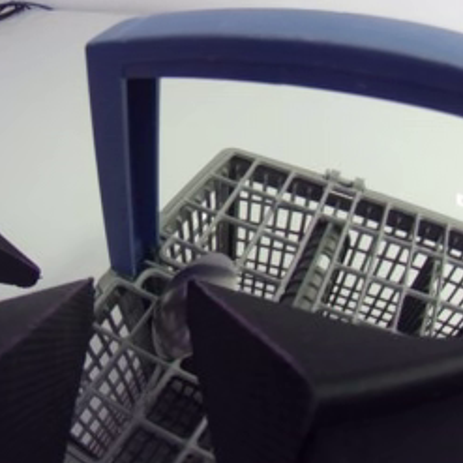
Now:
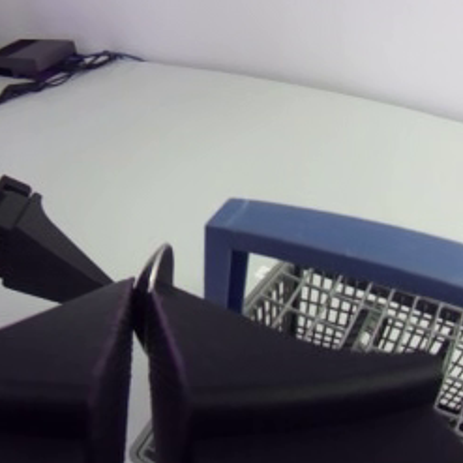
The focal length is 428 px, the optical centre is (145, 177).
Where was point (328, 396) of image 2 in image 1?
on the gripper
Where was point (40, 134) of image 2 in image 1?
out of view
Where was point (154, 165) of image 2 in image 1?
[65, 111]
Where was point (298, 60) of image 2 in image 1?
[222, 0]
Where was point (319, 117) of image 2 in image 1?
hidden
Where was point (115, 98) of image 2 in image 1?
[21, 47]
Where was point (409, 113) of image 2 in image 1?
hidden
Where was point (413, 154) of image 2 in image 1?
hidden
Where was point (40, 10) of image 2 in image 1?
out of view
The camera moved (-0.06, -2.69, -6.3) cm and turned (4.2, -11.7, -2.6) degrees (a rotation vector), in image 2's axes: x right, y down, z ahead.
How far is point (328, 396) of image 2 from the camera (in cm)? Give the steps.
In image 1: it moves with the camera, so can't triangulate
Depth by eye ≈ 3.8 cm
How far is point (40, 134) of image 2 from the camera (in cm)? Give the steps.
In image 1: out of view, so can't triangulate
Depth by eye ≈ 69.6 cm
